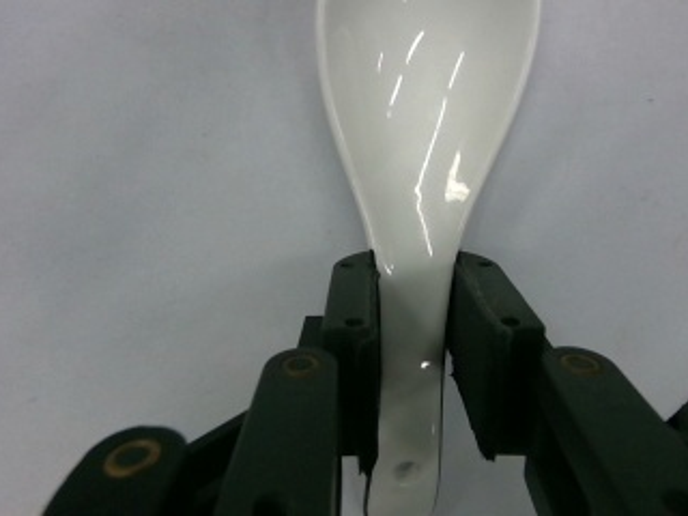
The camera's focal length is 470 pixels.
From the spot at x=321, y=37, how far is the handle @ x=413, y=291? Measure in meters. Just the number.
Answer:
0.057
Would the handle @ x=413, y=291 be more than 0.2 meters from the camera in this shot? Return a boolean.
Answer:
false
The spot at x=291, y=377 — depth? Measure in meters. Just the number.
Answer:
0.063
